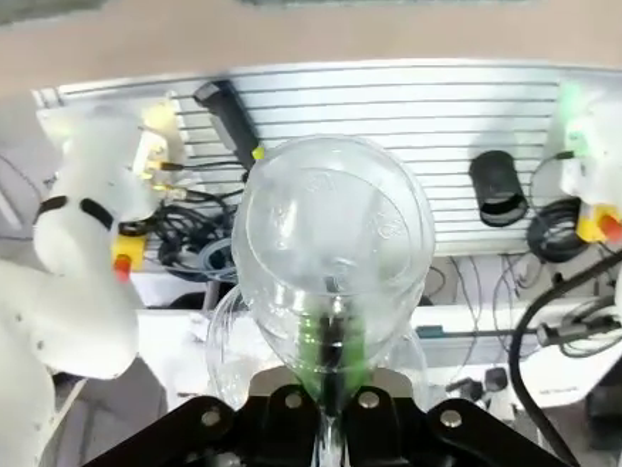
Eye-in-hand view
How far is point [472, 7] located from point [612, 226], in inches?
21.0 inches
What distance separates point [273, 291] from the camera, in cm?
12.3 centimetres
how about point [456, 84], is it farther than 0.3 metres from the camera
Yes
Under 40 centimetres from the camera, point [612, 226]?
No
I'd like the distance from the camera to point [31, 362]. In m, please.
0.500 metres
